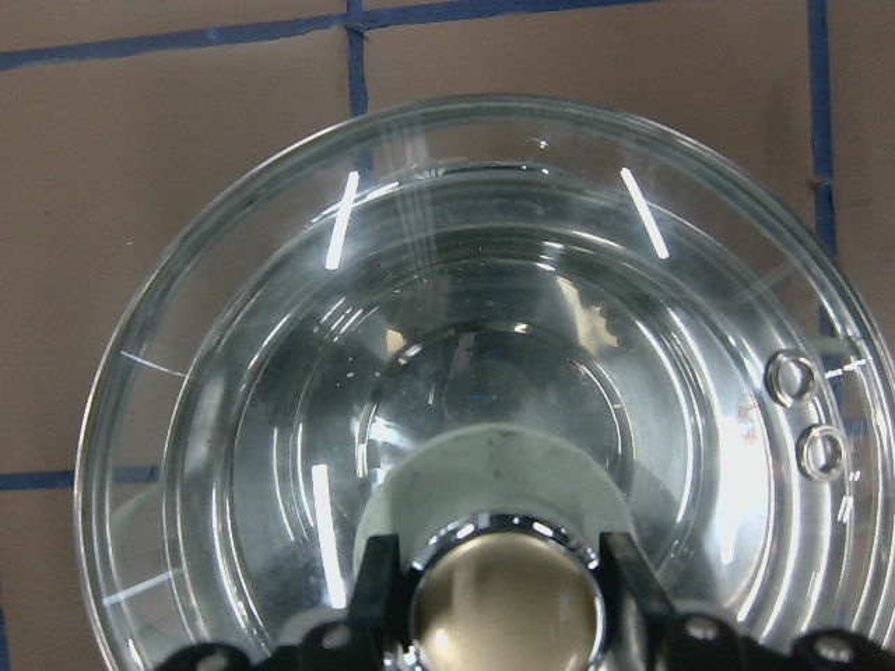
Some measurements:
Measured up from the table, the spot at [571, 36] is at 0.0 centimetres.
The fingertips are 19.6 centimetres off the table.
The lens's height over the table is 35.3 centimetres.
